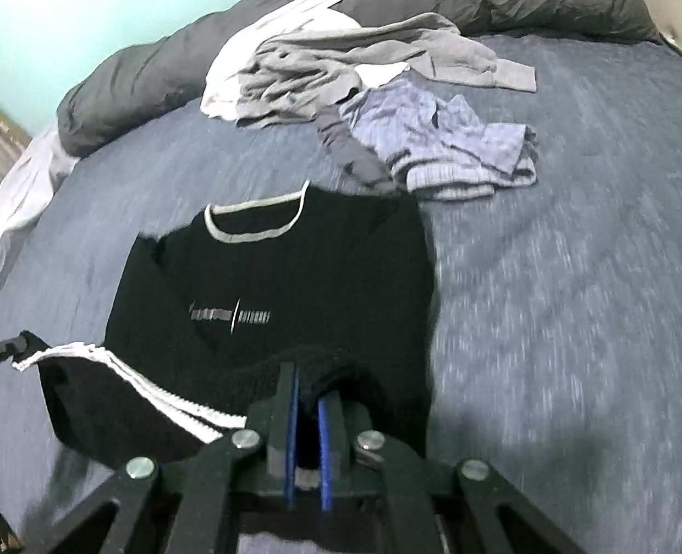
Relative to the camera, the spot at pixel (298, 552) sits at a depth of 22 centimeters.
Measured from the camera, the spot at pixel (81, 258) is 56 centimeters away.
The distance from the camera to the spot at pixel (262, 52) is 55 centimeters.
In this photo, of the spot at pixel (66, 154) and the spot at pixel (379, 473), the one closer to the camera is the spot at pixel (379, 473).
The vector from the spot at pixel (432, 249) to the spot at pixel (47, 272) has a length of 85 centimeters.
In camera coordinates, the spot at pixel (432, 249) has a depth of 34 centimeters.
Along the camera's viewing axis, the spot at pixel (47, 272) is 59 centimeters out.
